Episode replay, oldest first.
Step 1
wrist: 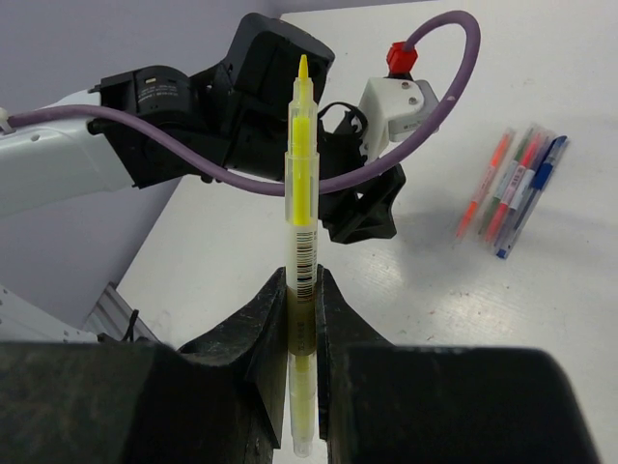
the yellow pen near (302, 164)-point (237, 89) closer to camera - The yellow pen near (302, 164)
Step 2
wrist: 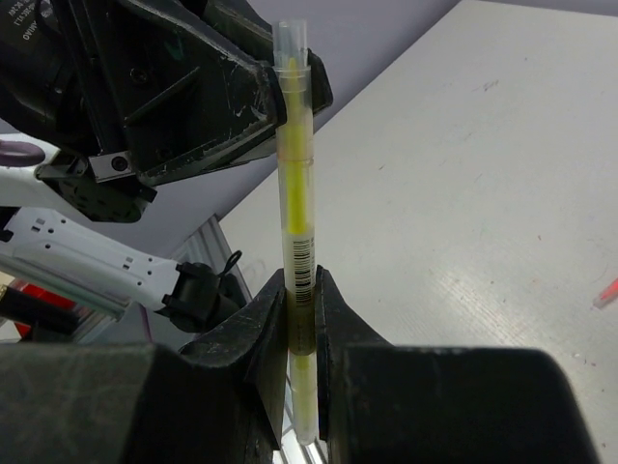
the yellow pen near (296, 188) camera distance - 10.0 cm
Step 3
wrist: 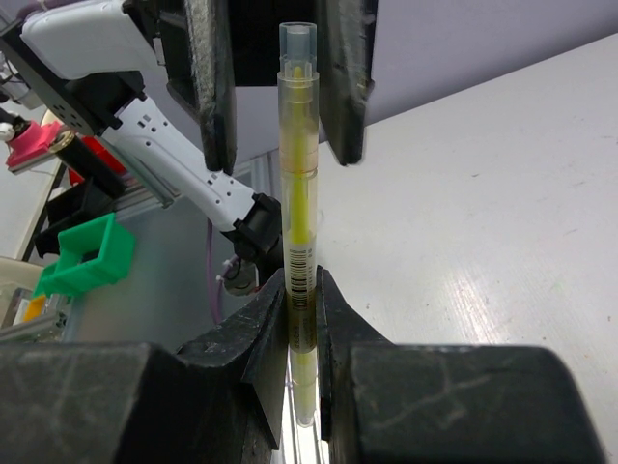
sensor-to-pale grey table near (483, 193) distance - 59.7 cm
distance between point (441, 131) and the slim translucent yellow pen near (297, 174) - 68.1 cm
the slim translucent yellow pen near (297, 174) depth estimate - 9.1 cm
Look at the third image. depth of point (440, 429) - 2.9 cm
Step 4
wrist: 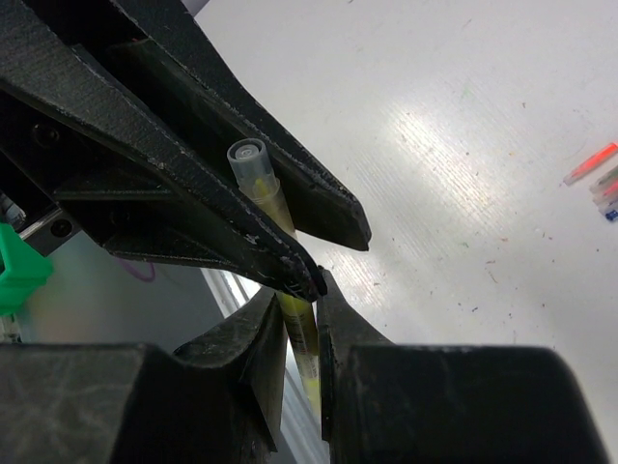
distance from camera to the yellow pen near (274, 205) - 8.9 cm
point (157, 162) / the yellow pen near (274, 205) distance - 2.7 cm
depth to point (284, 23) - 56.3 cm
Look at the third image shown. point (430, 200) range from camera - 62.5 cm
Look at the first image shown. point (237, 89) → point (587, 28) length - 43.8 cm
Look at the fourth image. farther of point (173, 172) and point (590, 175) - Point (590, 175)
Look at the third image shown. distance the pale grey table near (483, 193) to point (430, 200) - 8.2 cm
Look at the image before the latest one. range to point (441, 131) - 70.6 cm
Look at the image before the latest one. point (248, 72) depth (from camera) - 14.5 cm
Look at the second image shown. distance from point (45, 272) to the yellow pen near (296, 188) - 80.7 cm
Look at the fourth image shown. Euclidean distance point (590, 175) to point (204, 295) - 48.6 cm
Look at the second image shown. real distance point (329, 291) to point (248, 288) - 57.2 cm
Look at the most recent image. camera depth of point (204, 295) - 54.2 cm
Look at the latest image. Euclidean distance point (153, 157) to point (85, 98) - 1.8 cm
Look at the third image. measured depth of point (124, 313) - 71.3 cm
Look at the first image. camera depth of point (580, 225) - 36.9 cm
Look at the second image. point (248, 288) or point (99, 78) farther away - Point (248, 288)
